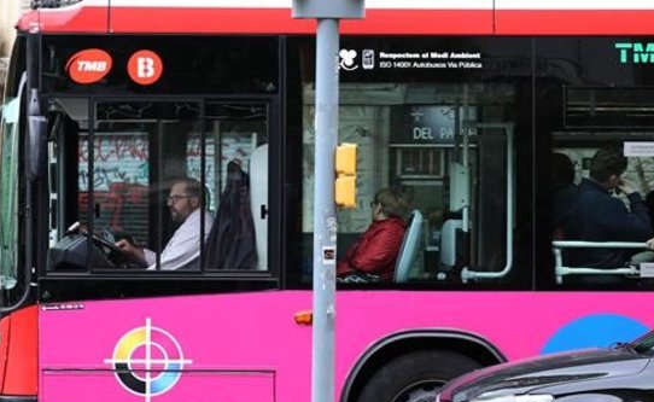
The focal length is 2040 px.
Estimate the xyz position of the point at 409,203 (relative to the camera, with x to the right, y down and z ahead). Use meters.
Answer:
(0.51, 0.01, 12.63)

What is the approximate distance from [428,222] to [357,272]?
537 millimetres

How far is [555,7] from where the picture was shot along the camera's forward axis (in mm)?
12811

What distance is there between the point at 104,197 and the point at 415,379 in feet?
7.33

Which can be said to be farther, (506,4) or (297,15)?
(506,4)

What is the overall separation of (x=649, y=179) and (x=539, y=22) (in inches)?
47.1

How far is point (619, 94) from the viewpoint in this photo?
1272 centimetres

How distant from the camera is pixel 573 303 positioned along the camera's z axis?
12.6 m

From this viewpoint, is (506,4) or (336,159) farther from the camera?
(506,4)

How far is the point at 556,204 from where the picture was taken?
1266cm

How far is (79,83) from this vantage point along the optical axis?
41.3 feet

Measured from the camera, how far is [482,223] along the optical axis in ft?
41.4

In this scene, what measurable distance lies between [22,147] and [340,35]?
2106mm

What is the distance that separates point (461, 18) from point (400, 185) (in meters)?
1.11

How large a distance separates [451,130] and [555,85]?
0.71 meters

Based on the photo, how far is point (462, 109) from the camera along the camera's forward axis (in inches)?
502

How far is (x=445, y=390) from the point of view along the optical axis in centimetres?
1138

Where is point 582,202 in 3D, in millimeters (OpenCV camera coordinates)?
(1581, 8, 12658)

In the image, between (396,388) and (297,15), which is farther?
(396,388)

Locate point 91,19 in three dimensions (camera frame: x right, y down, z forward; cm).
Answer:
(-146, -112, 1261)

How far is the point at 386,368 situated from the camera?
41.5 feet
